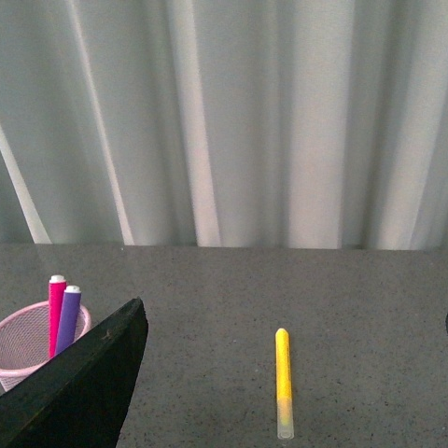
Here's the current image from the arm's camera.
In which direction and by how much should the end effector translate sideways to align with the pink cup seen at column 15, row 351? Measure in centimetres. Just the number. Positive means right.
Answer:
-25
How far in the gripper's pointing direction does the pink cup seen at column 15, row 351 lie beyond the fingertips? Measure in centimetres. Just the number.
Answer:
17
